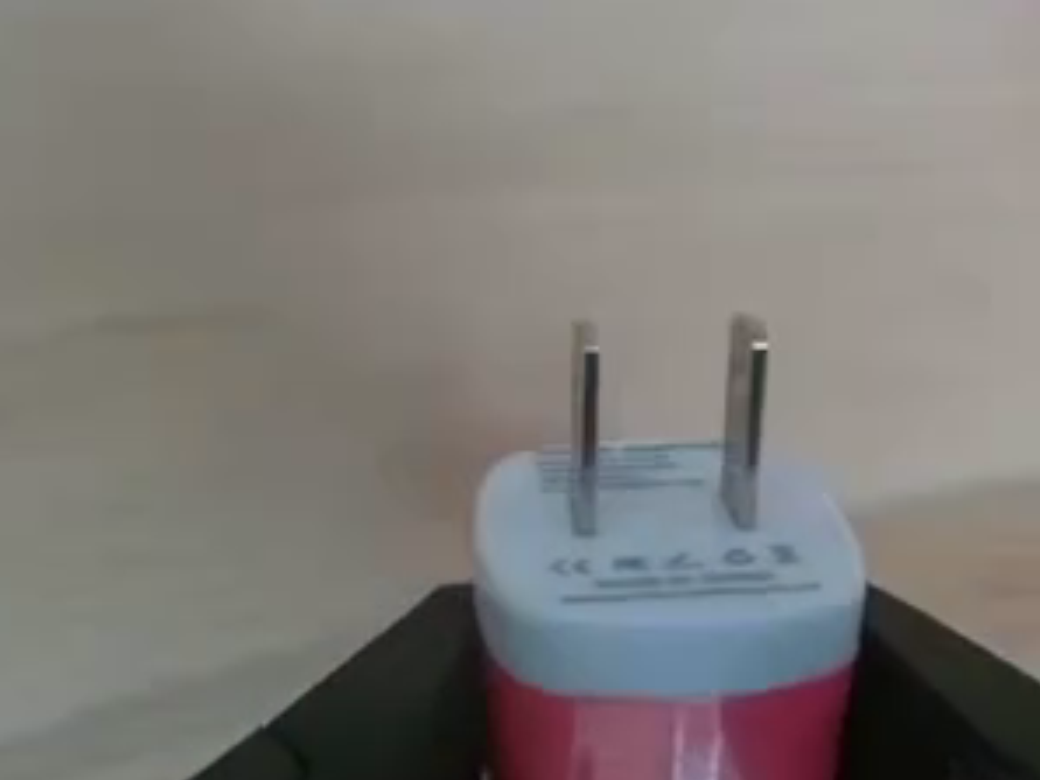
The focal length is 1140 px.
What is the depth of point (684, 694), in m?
0.08
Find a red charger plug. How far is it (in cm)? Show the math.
Location: (670, 585)
Opposite edges: (490, 645), (857, 629)
Size in pixels = sqrt((857 - 490)^2 + (645 - 629)^2) = 367 px
Actual size ≈ 2.7 cm
Distance = focal length * actual size / size in pixels = 1140 * 2.7 / 367 = 8.4 cm
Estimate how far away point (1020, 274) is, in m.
0.14
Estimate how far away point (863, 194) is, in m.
0.13
